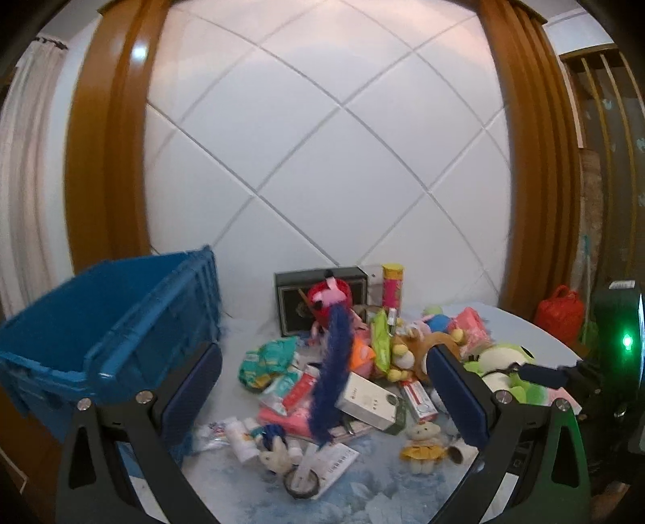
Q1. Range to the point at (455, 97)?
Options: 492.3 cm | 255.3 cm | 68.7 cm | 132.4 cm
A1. 68.7 cm

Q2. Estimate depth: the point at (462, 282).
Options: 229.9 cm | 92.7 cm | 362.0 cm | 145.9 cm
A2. 92.7 cm

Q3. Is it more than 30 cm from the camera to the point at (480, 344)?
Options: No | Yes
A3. Yes

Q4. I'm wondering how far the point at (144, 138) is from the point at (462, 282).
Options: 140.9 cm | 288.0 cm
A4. 140.9 cm

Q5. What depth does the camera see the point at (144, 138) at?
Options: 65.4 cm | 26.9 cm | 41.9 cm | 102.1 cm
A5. 65.4 cm

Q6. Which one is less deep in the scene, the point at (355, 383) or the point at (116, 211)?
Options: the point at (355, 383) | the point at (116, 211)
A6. the point at (355, 383)

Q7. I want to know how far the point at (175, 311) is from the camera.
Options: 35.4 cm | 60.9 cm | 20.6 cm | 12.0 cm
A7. 35.4 cm

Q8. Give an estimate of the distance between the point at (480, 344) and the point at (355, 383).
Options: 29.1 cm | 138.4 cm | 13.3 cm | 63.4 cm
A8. 29.1 cm

